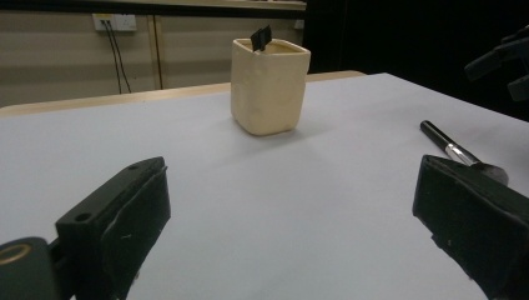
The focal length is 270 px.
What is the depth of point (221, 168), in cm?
29.5
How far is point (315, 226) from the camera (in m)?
0.23
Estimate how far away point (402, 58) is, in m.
1.17
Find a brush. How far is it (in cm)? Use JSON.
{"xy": [463, 154], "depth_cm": 33.9}
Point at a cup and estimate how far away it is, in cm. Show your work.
Pixel: (268, 86)
Edges: (231, 86), (305, 86)
Size in the image = 305 - 231 = 74 px
Physical size ≈ 9.6 cm
Distance from the camera = focal length · physical size / size in the image = 270 · 9.6 / 74 = 35.0 cm
